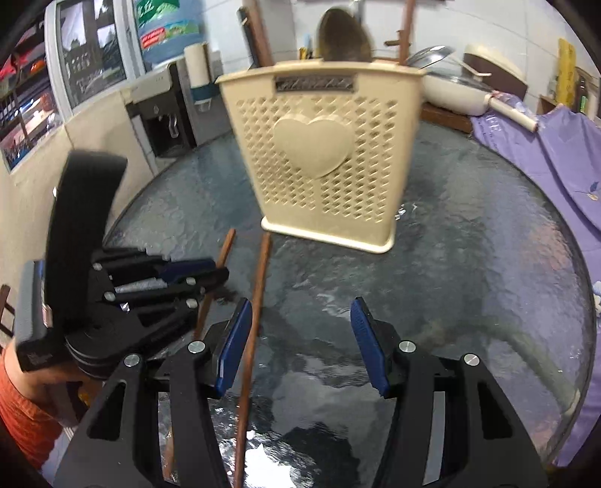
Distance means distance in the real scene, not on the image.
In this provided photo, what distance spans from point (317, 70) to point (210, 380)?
15.6cm

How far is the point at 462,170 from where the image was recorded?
0.981 feet

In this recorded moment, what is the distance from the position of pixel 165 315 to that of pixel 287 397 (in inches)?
3.74

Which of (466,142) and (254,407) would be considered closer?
(254,407)

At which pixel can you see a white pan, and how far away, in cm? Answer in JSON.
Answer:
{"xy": [462, 90], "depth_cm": 43.9}

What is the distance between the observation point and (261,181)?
0.645 feet

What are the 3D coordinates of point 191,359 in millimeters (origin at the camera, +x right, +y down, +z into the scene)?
(-37, 40, 65)

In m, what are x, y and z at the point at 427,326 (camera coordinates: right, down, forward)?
(0.099, 0.066, 0.151)

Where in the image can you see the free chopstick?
(255, 308)

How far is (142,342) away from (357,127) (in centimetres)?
16.8

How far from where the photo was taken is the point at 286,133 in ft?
0.486

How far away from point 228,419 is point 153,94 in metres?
0.992

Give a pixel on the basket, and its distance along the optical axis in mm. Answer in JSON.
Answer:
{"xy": [323, 158], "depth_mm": 154}

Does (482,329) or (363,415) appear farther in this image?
(482,329)

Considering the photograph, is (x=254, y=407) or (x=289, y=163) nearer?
(x=254, y=407)

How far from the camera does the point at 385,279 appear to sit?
18.6cm

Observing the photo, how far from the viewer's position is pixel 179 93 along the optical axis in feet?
2.019

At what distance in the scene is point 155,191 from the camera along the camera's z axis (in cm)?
34.6

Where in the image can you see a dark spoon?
[344,38]

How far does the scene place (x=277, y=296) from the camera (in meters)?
0.186

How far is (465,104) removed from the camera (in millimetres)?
471

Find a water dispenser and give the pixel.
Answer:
(165, 109)
